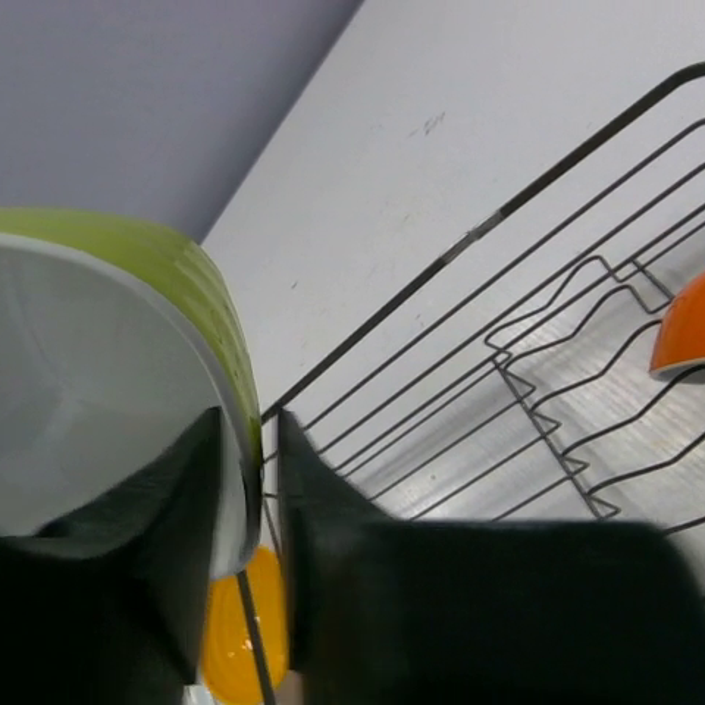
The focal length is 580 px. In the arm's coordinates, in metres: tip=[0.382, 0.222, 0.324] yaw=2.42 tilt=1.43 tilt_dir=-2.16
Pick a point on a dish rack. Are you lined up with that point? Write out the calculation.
Dish rack: at (519, 407)
Going straight down, the gripper lands at: (621, 559)
Error right in the image ≈ -0.038 m
Error up in the image ≈ 0.108 m
Image right, in the arm's axes = (cos(yaw), sin(yaw)) = (cos(2.42), sin(2.42)) = (-0.751, 0.661)
Image up, in the arm's axes = (-sin(yaw), cos(yaw)) = (-0.661, -0.751)
Move = error right × image right + error up × image up = -0.038 × (-0.751, 0.661) + 0.108 × (-0.661, -0.751) = (-0.043, -0.106) m
New position = tip + move = (0.382, 0.222) + (-0.043, -0.106) = (0.339, 0.116) m
Distance to move = √((-0.043)² + (-0.106)²) = 0.114 m
Lined up (within 0.02 m)? 0.114 ≥ 0.02, so no
